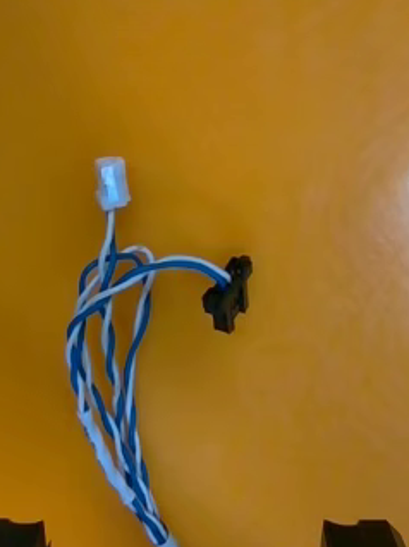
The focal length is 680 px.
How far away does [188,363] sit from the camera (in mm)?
141

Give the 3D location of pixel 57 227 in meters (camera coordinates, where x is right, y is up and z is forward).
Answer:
(-0.028, 0.009, 0.130)

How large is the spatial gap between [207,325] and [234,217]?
0.076ft

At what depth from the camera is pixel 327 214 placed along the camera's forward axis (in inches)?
5.13

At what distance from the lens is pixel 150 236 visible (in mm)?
131

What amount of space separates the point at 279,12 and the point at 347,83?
1.8cm

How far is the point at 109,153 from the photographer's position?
0.410 feet

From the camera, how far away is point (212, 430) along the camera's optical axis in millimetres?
147

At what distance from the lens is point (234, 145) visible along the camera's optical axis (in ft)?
0.411

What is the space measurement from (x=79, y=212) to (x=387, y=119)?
6.0 centimetres

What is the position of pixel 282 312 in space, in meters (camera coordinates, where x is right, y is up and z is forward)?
(0.016, -0.007, 0.137)

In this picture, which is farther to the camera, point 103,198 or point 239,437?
point 239,437

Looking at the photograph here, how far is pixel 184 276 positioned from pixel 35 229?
0.030m

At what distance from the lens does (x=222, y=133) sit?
0.408 ft

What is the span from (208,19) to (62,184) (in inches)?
1.60

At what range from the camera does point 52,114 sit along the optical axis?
0.400 feet

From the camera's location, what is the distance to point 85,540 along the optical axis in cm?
15.6

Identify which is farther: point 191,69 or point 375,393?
point 375,393

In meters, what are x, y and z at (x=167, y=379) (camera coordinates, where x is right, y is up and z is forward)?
(-0.008, -0.021, 0.142)

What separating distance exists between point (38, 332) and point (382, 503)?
0.084 m
